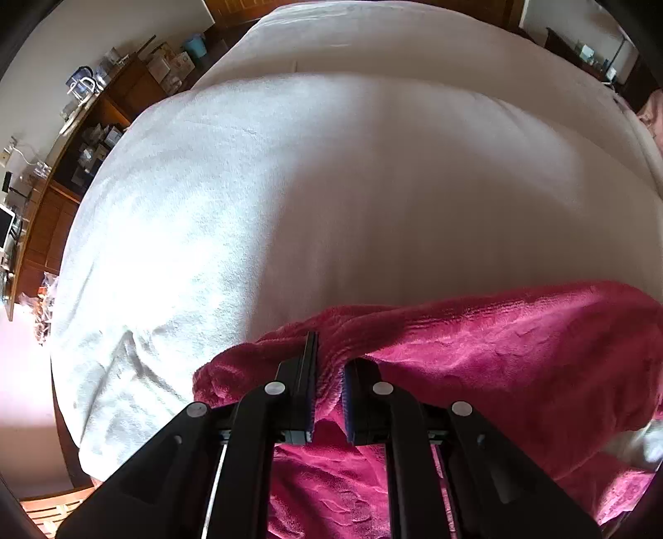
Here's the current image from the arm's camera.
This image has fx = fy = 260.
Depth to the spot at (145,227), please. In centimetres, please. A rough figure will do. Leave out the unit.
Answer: 24
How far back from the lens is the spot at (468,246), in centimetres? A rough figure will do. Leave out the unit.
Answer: 19
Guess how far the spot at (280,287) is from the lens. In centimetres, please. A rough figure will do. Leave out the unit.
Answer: 21
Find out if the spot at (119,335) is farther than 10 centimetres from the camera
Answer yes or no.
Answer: yes
